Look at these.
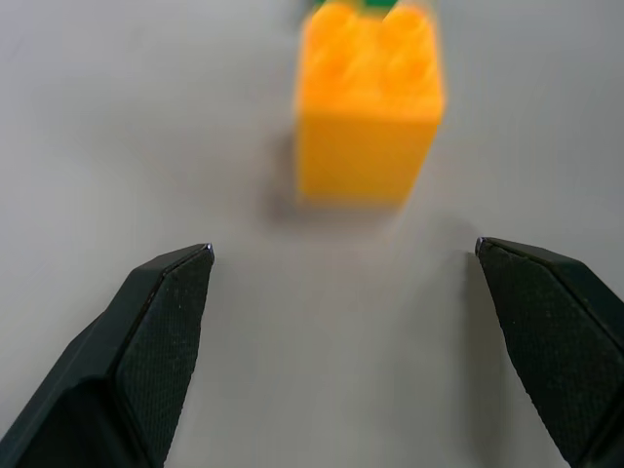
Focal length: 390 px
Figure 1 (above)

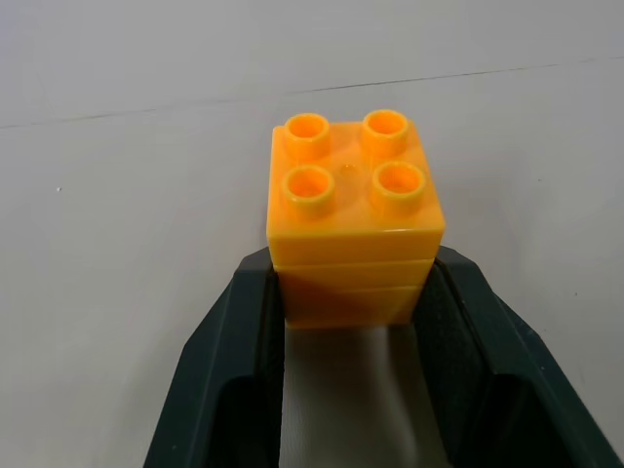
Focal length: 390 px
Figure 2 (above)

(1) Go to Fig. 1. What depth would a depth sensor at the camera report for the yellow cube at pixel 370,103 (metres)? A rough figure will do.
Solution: 0.09
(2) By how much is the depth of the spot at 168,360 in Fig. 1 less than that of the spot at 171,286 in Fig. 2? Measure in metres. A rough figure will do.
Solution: 0.03
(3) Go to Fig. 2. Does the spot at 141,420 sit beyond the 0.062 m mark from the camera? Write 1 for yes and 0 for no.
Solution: 1
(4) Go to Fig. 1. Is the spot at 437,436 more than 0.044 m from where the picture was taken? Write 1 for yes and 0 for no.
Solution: 1
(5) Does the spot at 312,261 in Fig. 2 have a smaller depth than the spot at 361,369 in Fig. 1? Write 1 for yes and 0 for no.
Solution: 1
